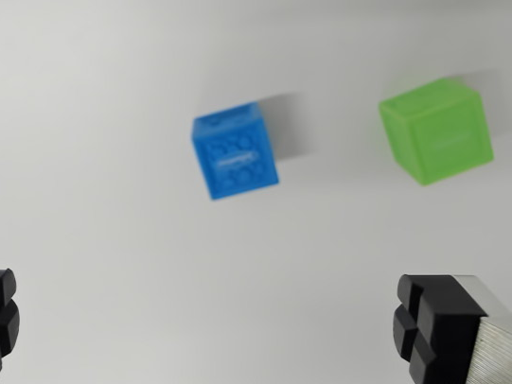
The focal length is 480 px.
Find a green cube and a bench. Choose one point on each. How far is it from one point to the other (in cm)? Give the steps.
Green cube: pixel (435, 130), depth ≈ 33.9 cm
Bench: pixel (58, 72), depth ≈ 38.1 cm
Difference across the image ≈ 28.4 cm
Depth difference = 38.1 − 33.9 = 4.2 cm
Total distance = √(difference across the image² + depth difference²) = √(28.4² + 4.2²) = 28.7 cm
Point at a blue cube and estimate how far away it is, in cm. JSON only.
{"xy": [235, 153], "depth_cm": 35.0}
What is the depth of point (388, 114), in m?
0.366
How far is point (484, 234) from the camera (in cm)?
42.5
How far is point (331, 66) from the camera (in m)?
0.378
